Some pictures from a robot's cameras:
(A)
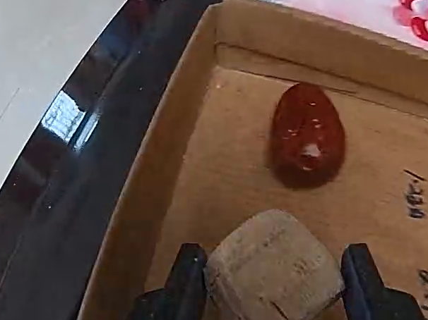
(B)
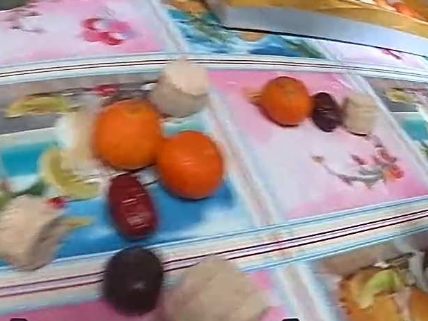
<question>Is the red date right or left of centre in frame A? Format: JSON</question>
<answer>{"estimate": "right"}</answer>
